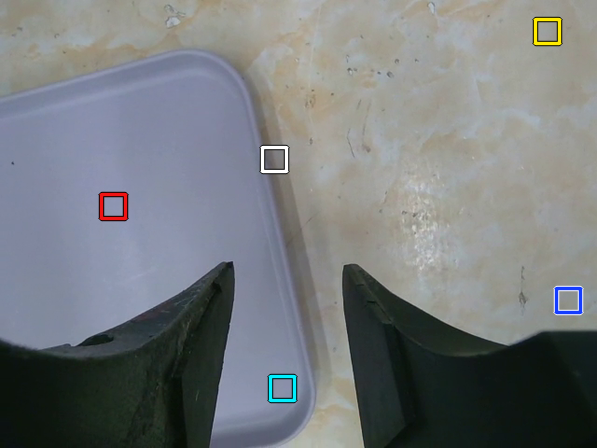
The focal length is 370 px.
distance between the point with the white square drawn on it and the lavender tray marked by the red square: 10 cm
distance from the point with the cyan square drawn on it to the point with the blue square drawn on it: 16 cm
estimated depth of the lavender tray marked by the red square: 21 cm
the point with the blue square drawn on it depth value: 19 cm
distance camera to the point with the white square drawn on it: 20 cm
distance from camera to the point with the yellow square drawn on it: 18 cm
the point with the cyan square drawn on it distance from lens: 21 cm
